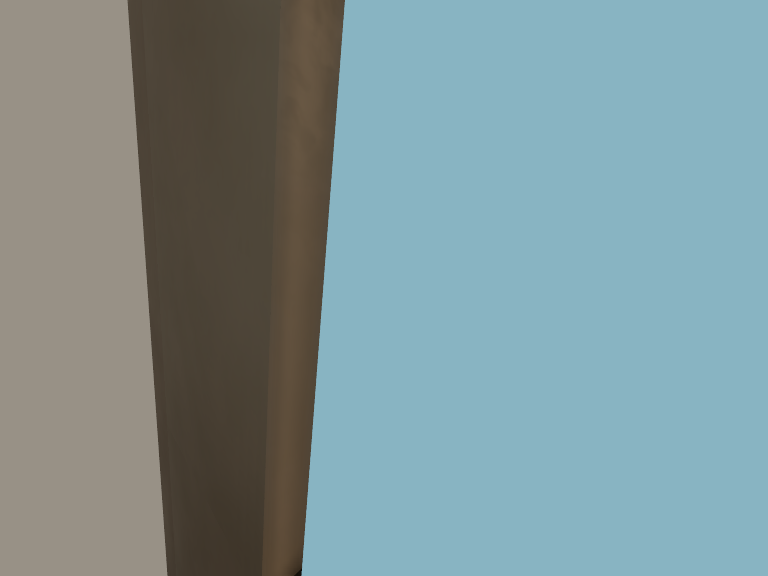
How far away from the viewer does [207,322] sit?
1.304 ft

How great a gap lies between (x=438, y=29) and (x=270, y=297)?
0.756 ft

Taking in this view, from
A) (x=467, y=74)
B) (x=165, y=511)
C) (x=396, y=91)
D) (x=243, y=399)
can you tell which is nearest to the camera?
(x=467, y=74)

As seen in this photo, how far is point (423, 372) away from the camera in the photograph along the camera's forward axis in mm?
191

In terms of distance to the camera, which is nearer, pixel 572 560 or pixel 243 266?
pixel 572 560

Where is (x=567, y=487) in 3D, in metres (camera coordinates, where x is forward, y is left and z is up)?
(0.141, -0.087, -0.094)

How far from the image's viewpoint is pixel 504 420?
0.158 m

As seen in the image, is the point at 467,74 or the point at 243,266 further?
the point at 243,266

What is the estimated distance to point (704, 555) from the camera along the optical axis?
11.1cm

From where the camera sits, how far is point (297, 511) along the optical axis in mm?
375

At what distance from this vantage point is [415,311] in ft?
0.623

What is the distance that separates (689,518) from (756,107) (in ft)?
0.479

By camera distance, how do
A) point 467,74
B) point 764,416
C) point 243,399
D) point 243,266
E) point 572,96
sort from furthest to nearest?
point 243,399 → point 243,266 → point 467,74 → point 572,96 → point 764,416

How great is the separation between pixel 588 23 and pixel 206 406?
545 millimetres

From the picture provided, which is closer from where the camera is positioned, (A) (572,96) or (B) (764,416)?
(B) (764,416)

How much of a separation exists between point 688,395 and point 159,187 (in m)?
0.649

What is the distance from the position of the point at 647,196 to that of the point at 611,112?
3.6 centimetres

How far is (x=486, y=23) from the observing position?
14.4 centimetres

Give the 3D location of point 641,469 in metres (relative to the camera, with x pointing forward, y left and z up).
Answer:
(0.121, -0.105, -0.074)

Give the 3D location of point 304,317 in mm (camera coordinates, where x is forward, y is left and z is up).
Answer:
(308, 82, -31)

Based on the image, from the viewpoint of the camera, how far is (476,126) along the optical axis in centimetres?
15.3

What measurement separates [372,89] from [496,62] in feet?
0.276

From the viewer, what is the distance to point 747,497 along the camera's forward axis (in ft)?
0.337
